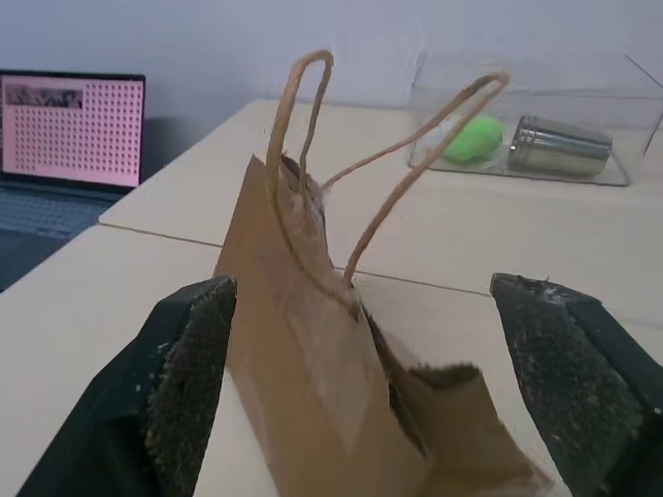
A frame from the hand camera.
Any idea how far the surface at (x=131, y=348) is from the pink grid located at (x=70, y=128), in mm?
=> 865 millimeters.
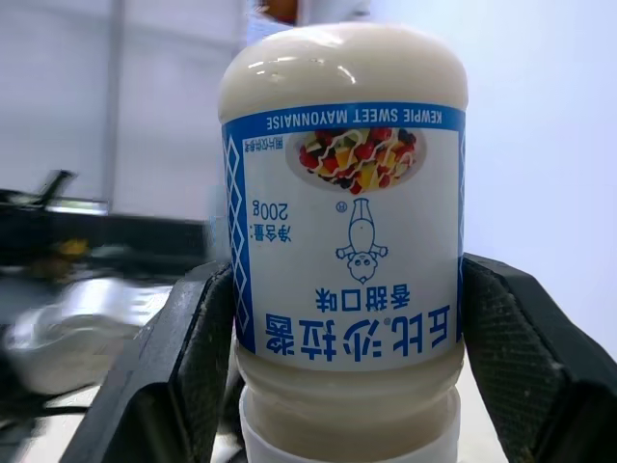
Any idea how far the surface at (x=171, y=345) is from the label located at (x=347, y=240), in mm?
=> 37 millimeters.
